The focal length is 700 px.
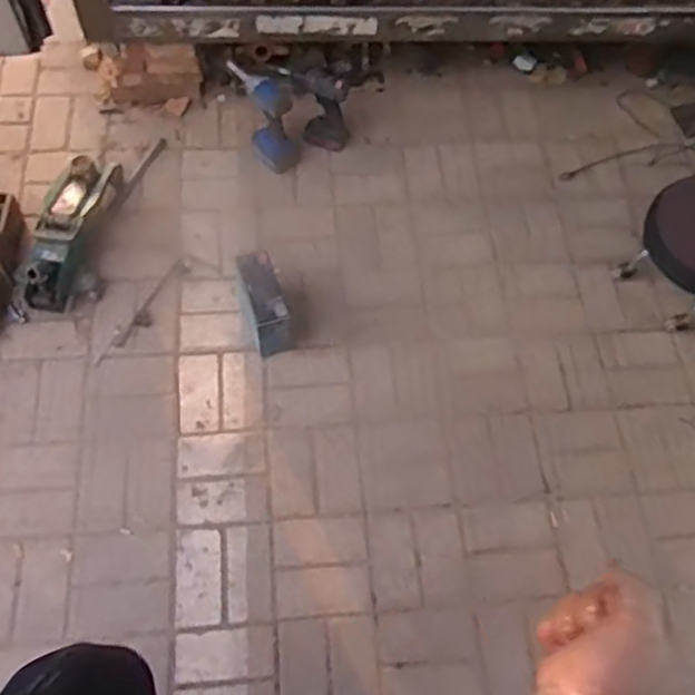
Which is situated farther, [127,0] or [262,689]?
[127,0]

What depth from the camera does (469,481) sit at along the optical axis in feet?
4.90

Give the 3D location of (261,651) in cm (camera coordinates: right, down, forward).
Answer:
(-16.4, 57.6, 133.0)

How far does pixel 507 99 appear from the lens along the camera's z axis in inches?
77.27

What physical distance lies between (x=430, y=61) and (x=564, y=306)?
2.711ft

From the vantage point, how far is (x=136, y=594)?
135.5 centimetres

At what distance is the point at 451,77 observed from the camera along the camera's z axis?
198.6cm

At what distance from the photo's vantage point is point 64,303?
5.036 feet

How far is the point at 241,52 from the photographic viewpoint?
69.13 inches

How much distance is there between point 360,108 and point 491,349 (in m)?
0.80

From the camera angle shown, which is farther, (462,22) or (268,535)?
(462,22)

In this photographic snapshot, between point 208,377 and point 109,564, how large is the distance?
43.5 centimetres

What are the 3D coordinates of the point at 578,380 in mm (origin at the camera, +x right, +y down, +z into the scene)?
(530, 75, 1609)

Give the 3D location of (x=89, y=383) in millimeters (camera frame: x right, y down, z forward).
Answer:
(-567, 80, 1541)

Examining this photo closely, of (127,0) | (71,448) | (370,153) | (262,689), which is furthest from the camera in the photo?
(370,153)

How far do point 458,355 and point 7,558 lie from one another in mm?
1028

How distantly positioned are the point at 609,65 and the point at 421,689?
1727 mm

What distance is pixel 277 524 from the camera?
1430mm

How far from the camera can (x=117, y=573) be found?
4.490 ft

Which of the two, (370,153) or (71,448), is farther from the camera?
(370,153)

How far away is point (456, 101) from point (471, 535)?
3.891 ft

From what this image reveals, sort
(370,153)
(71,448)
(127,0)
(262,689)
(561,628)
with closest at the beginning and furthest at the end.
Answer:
1. (561,628)
2. (262,689)
3. (71,448)
4. (127,0)
5. (370,153)

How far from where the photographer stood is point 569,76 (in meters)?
2.03
